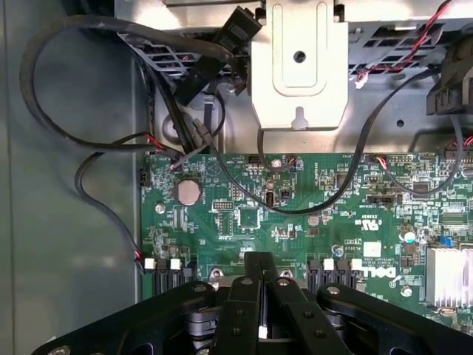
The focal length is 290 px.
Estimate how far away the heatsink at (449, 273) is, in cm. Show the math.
True size ≈ 4.5 cm
Edges: (449, 248), (449, 307)
Apparent size = 307 - 248 = 59 px
Depth = focal length × true size / apparent size = 290 × 4.5 / 59 = 22.1 cm
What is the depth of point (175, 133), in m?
0.253
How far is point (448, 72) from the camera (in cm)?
16.7
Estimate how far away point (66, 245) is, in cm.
15.3
